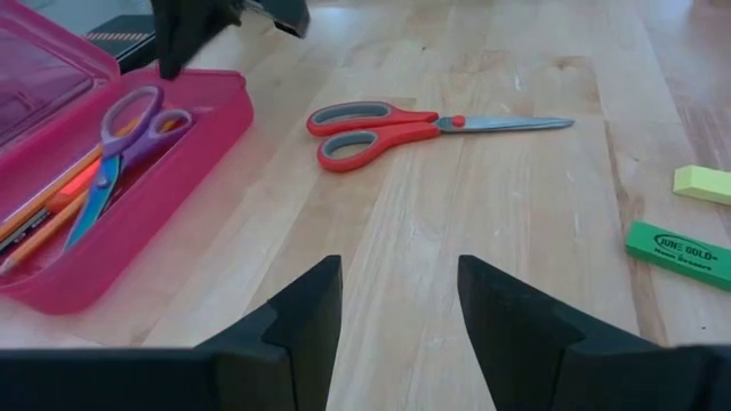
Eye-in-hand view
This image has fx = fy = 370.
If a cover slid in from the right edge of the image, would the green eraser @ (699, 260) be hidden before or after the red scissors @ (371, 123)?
Before.

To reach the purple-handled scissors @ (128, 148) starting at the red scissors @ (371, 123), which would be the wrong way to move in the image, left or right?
Right.

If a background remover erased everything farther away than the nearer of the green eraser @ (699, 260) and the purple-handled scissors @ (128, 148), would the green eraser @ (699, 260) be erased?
No.

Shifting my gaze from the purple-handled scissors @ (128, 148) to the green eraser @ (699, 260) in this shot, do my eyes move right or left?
Right.

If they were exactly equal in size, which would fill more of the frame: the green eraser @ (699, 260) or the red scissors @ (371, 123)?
The green eraser.

